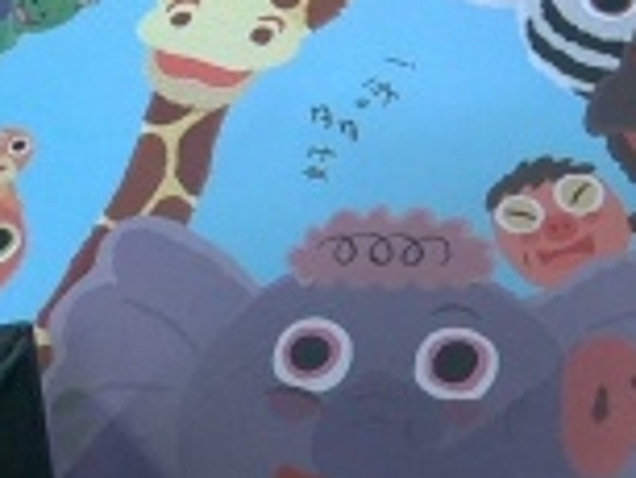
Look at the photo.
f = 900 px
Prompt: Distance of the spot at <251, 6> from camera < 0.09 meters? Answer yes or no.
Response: No.

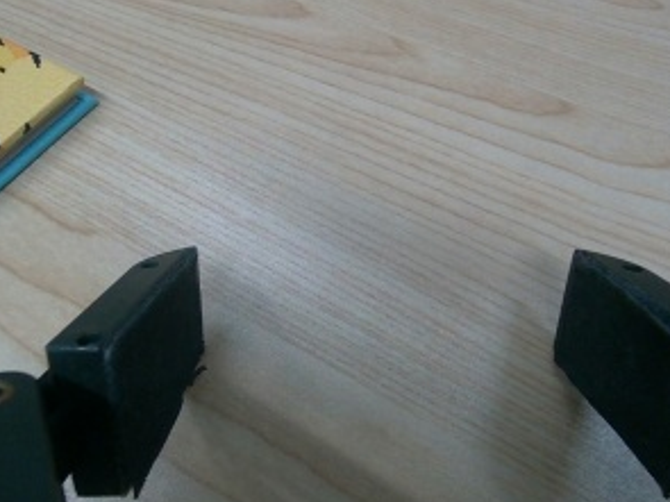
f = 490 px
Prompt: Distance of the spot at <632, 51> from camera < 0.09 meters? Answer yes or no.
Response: No.

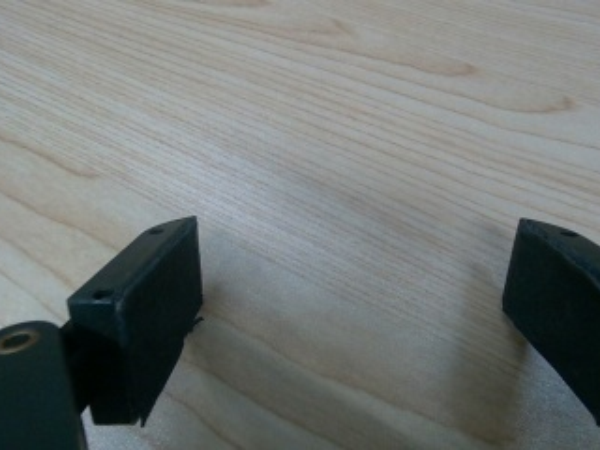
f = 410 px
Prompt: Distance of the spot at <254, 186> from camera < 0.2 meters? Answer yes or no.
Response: Yes.

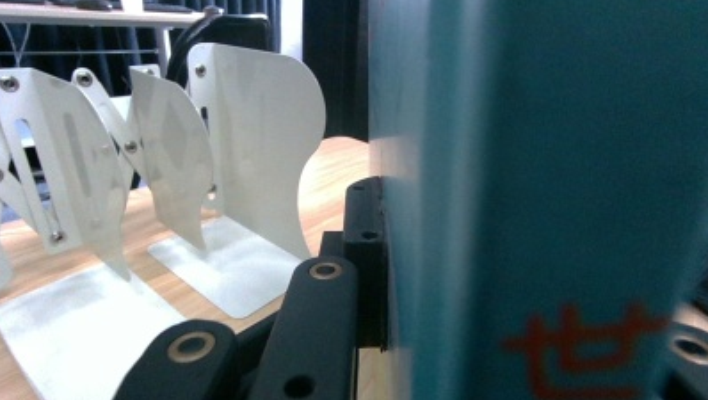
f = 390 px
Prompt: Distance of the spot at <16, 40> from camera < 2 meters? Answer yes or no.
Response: Yes.

